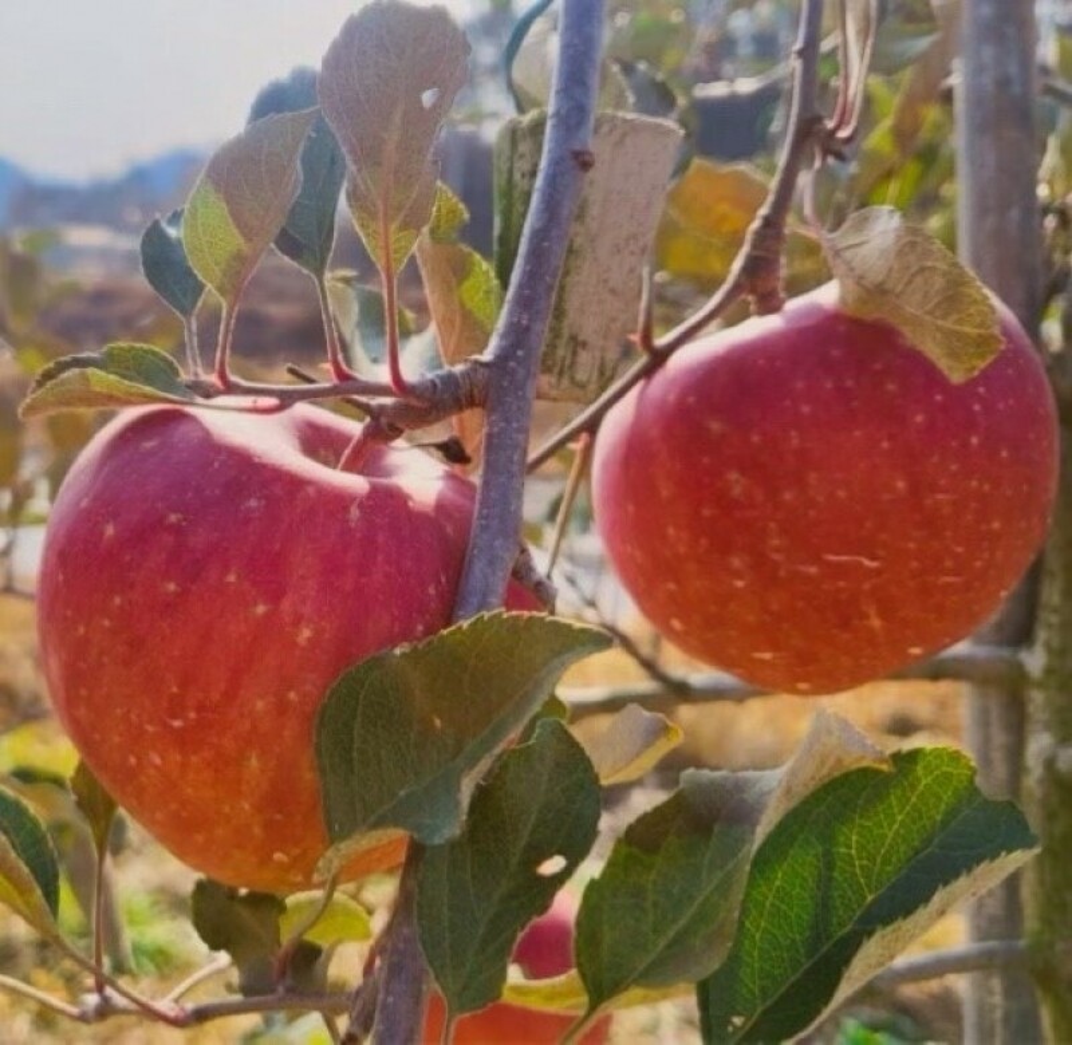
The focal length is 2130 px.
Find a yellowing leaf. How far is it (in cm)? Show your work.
Position in the image: (244, 200)
Edges: (204, 280), (287, 113)
Span in pixels = sqrt((287 - 204)**2 + (280 - 113)**2) = 186 px
Real span ~ 3.0 cm
Distance = focal length * real span / span in pixels = 2130 * 3.0 / 186 = 34.4 cm
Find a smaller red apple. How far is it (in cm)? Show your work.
Position in the image: (826, 493)
Edges: (596, 525), (1055, 465)
Span in pixels = sqrt((1055 - 596)**2 + (525 - 465)**2) = 463 px
Real span ~ 9.9 cm
Distance = focal length * real span / span in pixels = 2130 * 9.9 / 463 = 45.5 cm
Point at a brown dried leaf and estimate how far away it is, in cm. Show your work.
Position in the image: (914, 290)
Edges: (842, 225), (992, 358)
Span in pixels = sqrt((992 - 842)**2 + (358 - 225)**2) = 200 px
Real span ~ 3.6 cm
Distance = focal length * real span / span in pixels = 2130 * 3.6 / 200 = 38.3 cm
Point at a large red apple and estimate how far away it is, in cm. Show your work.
Position in the image: (235, 616)
Edges: (166, 846), (299, 407)
Span in pixels = sqrt((299 - 166)**2 + (846 - 407)**2) = 459 px
Real span ~ 7.5 cm
Distance = focal length * real span / span in pixels = 2130 * 7.5 / 459 = 34.8 cm
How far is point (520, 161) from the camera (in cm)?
41.0
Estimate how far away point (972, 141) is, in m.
0.593
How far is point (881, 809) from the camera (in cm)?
31.3
